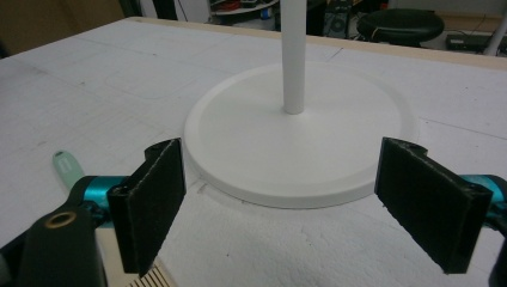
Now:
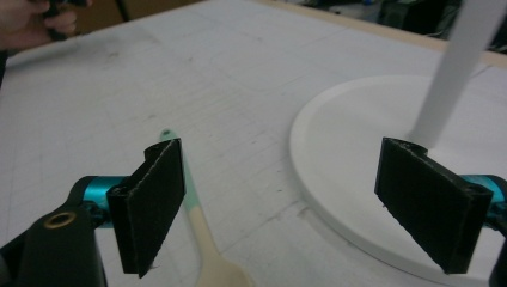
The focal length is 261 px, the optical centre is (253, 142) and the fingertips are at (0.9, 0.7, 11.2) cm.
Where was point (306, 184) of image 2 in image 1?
[203, 166]
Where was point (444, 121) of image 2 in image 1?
[301, 88]
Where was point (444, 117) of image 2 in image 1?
[300, 85]
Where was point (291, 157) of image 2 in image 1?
[186, 146]
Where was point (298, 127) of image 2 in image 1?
[191, 120]
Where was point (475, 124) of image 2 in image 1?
[331, 90]
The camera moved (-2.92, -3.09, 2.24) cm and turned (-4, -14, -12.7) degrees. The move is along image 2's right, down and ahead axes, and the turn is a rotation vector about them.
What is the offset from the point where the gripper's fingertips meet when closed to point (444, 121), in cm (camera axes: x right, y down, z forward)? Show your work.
Match in image 1: (301, 88)
Lens distortion: small
With the camera's turn undone = (301, 88) rotated by (4, 14, 12.7) degrees = (387, 84)
Disparity in x = 387 - 444 = -57 px
Pixels from centre = 387 - 253 = 134 px
Depth = (focal length * move right - pixels from centre * move ahead) / disparity = (261 * (-2.92) - 134 * 2.24) / (-57) = (-762.12 - 300.16) / (-57) = -1062.28 / (-57) = 18.6 cm
Right of the camera: about 13.8 cm
Down from the camera: about -1.6 cm
From the fingertips = (right, down, depth) - fingertips = (13.8, -1.6, 18.6) - (0.9, 0.7, 11.2) = (12.9, -2.3, 7.4) cm
Between the fingers? no
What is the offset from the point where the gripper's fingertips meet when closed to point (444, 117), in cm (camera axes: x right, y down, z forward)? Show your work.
Match in image 1: (300, 85)
Lens distortion: small
With the camera's turn undone = (300, 85) rotated by (4, 14, 12.7) degrees = (387, 80)
Disparity in x = 387 - 444 = -57 px
Pixels from centre = 387 - 253 = 134 px
Depth = (focal length * move right - pixels from centre * move ahead) / disparity = (261 * (-2.92) - 134 * 2.24) / (-57) = (-762.12 - 300.16) / (-57) = -1062.28 / (-57) = 18.6 cm
Right of the camera: about 13.8 cm
Down from the camera: about -1.8 cm
From the fingertips = (right, down, depth) - fingertips = (13.8, -1.8, 18.6) - (0.9, 0.7, 11.2) = (12.9, -2.5, 7.4) cm
Between the fingers? no
